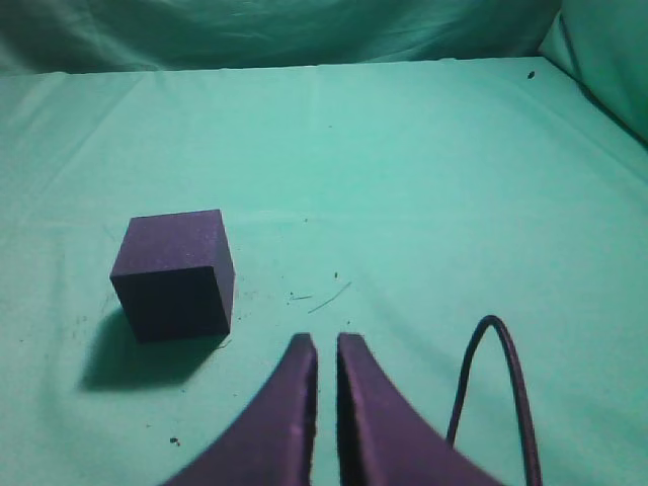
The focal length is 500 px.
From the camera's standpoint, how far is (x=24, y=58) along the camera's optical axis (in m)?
0.709

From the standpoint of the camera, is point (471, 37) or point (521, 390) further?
point (471, 37)

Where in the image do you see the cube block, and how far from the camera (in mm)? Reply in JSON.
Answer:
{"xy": [174, 274], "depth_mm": 259}

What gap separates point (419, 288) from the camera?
31.5cm

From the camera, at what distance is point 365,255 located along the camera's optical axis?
343 mm

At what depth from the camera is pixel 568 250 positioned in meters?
0.335

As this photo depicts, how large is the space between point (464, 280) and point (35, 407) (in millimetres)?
252

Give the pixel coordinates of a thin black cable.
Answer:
(519, 389)

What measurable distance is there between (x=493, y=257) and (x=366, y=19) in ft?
1.457

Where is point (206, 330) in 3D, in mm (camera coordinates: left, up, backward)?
(70, -61, -289)

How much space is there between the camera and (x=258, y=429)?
76 millimetres

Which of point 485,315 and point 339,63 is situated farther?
point 339,63

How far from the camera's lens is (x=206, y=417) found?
248 mm

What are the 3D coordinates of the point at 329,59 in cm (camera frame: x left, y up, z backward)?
(-0.5, 23.0, -69.2)

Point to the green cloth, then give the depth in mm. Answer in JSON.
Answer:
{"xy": [425, 182], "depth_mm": 413}

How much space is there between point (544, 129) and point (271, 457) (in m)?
0.476

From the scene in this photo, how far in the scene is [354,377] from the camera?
93 mm

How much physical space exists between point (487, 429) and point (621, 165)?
11.18 inches

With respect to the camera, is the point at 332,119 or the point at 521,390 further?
the point at 332,119

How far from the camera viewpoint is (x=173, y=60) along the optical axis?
2.315 feet
